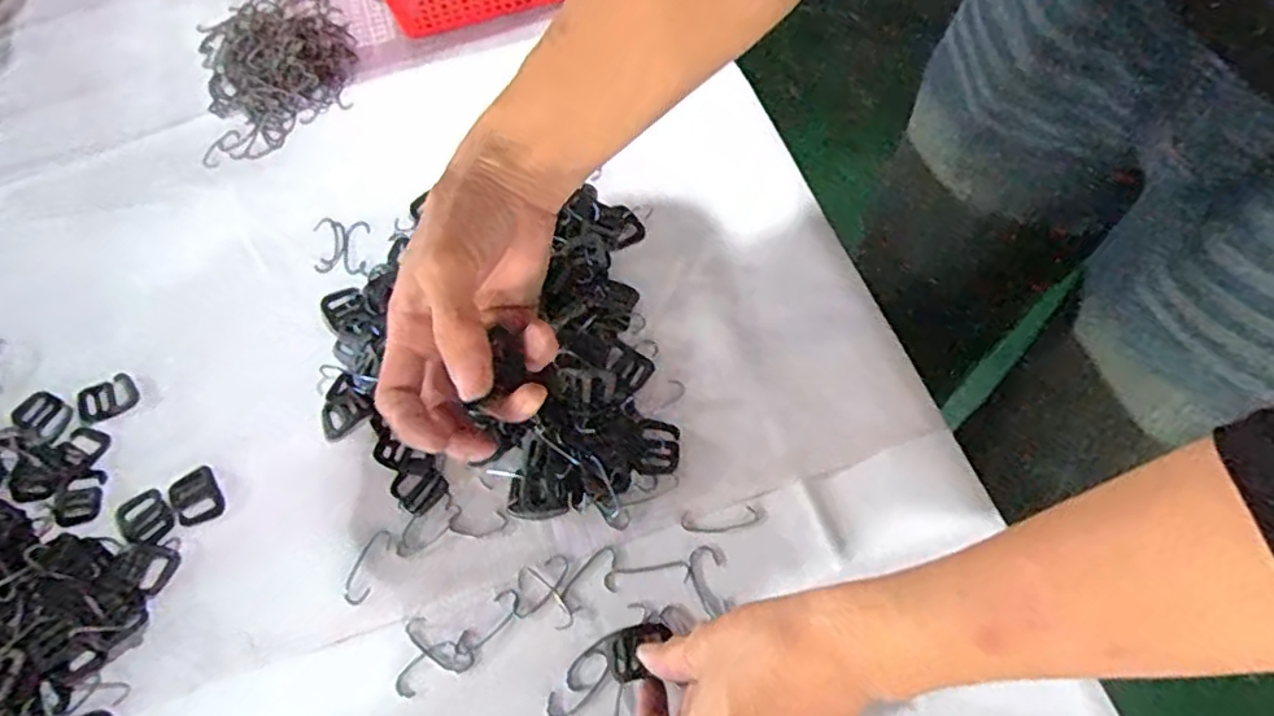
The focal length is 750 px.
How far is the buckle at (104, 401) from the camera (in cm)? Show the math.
Endpoints: (77, 412), (137, 387)
Physical size ≈ 3.9 cm
Apparent size = √((137 − 77)² + (412 − 387)²) = 65 px
Distance from the camera = focal length × physical size ÷ apparent size = 750 × 3.9 ÷ 65 = 45.0 cm
